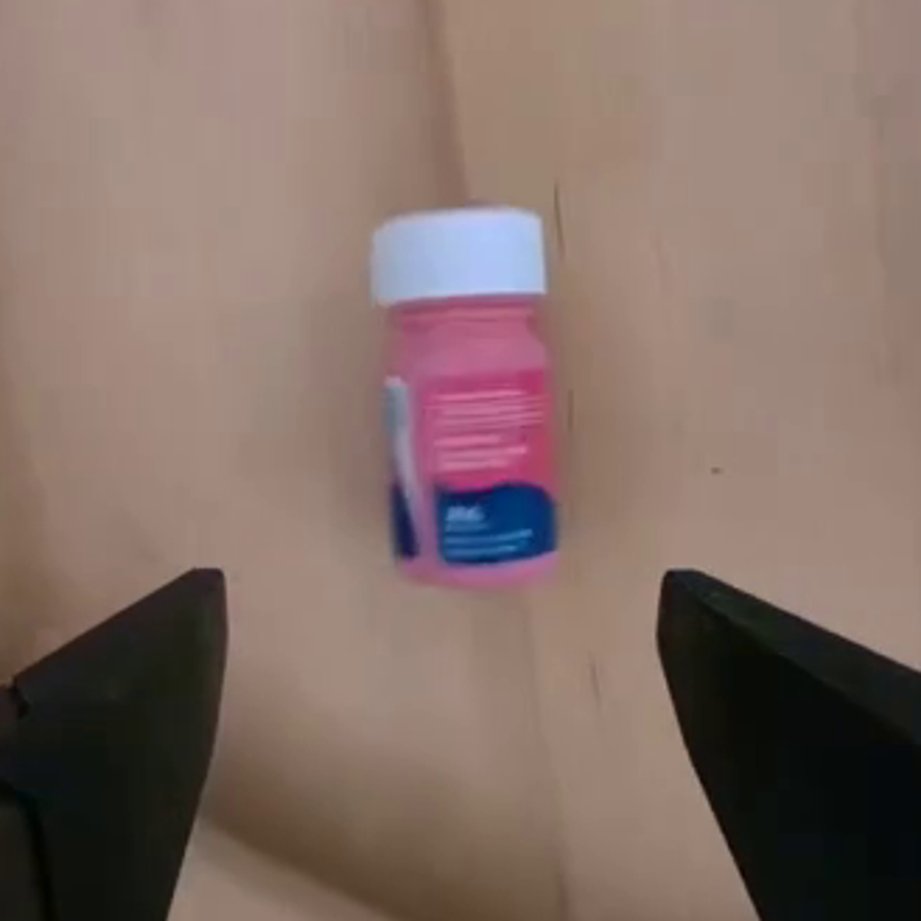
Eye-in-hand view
Query: How far above or below the gripper's pointing line does the pink bottle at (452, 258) sit in the in-hand camera (centimetres)? Just the number. Use signs: + is up.
Result: +2.7
Query: How far forward must the end effector still travel before its fingertips draw even with the pink bottle (centimetres)? Just the number.
Result: 9.3
